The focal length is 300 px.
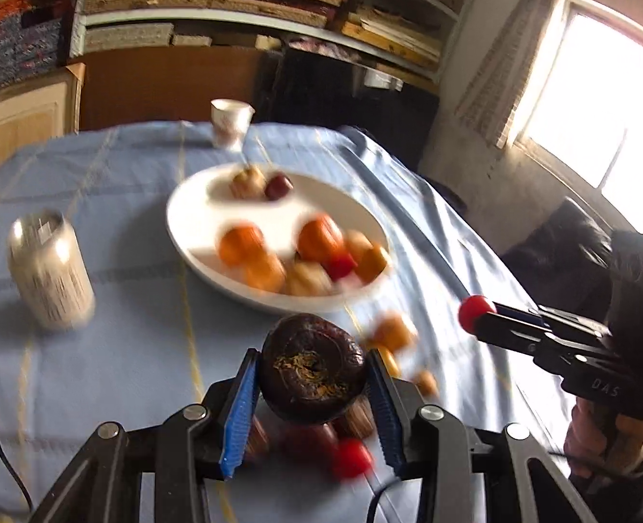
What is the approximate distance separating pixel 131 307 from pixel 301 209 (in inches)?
10.05

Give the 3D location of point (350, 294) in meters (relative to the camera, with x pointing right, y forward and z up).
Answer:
(0.026, 0.264, -0.030)

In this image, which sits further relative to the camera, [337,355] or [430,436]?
[337,355]

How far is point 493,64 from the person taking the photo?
1.14m

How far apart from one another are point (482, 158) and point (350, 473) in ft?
5.55

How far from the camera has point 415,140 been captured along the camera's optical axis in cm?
158.5

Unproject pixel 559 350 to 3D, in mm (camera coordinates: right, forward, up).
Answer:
(135, 121, -46)

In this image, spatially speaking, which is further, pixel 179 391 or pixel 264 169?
pixel 264 169

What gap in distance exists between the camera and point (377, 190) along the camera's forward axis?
21.06 inches

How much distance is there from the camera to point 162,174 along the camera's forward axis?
38.8 centimetres

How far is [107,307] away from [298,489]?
21.8 centimetres

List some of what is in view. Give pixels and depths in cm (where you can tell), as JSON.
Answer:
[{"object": "silver can", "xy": [49, 275]}, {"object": "white plate", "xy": [201, 236], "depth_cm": 30.0}, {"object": "dark brown wrinkled fruit", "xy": [312, 369], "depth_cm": 10.6}, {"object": "white paper cup", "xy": [230, 121], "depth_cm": 45.9}]

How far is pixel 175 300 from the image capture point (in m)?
0.24

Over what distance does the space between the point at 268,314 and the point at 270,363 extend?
161 millimetres

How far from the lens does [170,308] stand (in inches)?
9.24

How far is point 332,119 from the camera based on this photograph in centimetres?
131.8

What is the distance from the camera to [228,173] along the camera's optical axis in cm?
36.9

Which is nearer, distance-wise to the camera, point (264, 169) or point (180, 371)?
point (180, 371)
